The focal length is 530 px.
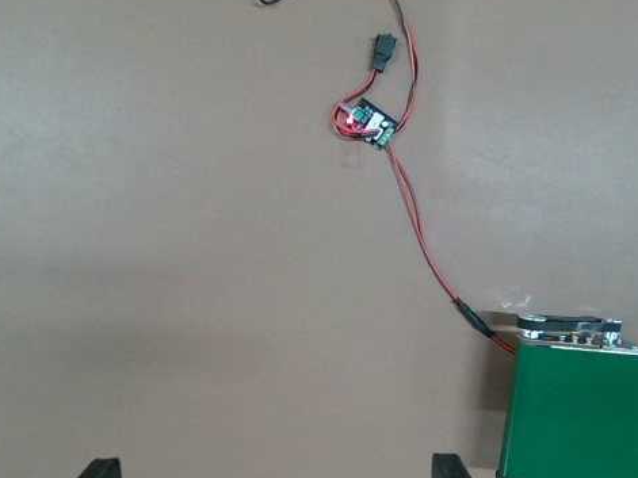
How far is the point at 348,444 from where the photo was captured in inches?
23.78

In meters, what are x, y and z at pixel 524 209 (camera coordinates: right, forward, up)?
(0.230, 0.590, 0.033)

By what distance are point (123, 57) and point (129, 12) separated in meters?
0.047

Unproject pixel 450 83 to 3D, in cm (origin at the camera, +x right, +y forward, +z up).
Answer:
(14.2, 58.0, 16.8)

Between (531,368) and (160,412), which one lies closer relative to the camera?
(531,368)

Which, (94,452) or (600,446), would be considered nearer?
(600,446)

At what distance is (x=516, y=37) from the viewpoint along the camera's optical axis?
578 mm

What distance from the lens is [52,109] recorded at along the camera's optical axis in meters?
0.575

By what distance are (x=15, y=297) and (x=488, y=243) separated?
53.9 centimetres

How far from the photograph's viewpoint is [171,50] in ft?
1.881

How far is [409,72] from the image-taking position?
57.8 centimetres

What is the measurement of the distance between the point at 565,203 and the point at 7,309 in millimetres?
642

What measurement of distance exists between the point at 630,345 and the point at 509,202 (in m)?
0.200

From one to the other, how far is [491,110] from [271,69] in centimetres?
24.3

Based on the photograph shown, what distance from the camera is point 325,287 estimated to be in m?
0.592

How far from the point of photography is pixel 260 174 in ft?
1.912

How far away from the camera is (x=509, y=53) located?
57.9 centimetres

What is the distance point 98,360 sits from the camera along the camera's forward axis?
0.593 metres

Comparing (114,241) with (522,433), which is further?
(114,241)

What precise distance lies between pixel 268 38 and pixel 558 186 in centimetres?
35.7

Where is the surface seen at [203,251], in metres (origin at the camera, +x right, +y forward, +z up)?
(-0.129, 0.587, -0.014)
